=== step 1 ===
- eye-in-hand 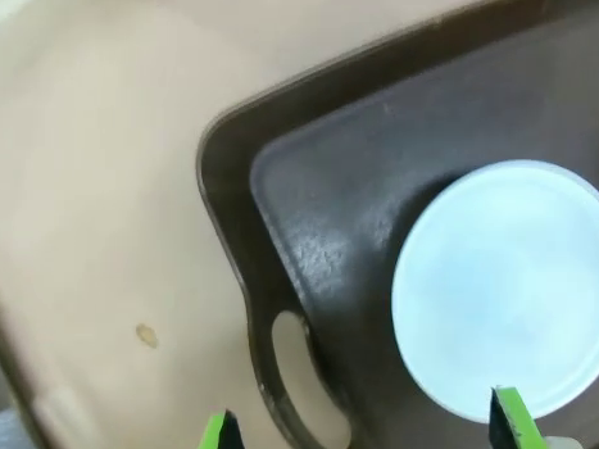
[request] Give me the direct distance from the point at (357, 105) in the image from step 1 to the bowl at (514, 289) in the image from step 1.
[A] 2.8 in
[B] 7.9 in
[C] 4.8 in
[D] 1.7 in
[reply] [C]
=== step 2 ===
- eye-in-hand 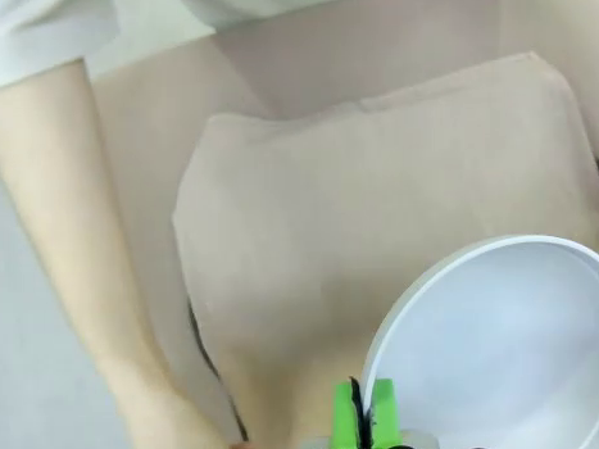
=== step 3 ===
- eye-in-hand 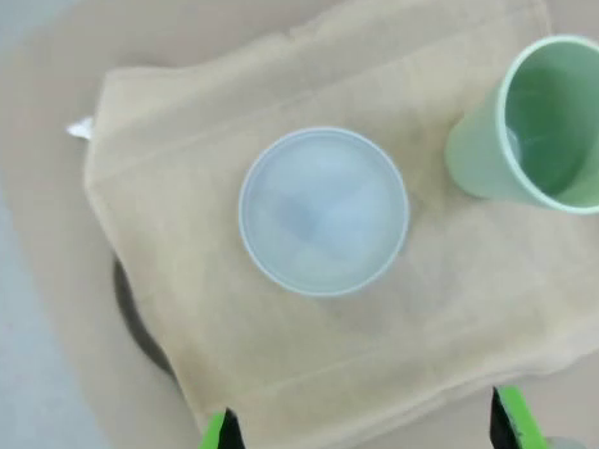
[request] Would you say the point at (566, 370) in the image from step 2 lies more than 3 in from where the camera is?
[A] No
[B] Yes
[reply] [B]
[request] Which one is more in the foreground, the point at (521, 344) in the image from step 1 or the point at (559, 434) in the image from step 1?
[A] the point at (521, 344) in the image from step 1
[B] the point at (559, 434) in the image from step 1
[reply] [A]
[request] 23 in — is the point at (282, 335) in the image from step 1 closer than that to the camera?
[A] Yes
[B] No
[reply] [A]
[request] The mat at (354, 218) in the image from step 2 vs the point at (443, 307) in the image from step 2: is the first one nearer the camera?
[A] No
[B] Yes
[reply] [A]
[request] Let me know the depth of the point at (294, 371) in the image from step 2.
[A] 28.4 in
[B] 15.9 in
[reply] [B]
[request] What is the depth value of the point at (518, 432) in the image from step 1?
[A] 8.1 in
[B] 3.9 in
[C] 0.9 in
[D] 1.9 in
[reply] [B]
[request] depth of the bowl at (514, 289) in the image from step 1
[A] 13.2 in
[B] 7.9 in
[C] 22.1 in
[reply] [B]
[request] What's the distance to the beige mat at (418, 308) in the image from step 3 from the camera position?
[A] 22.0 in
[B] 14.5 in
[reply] [B]
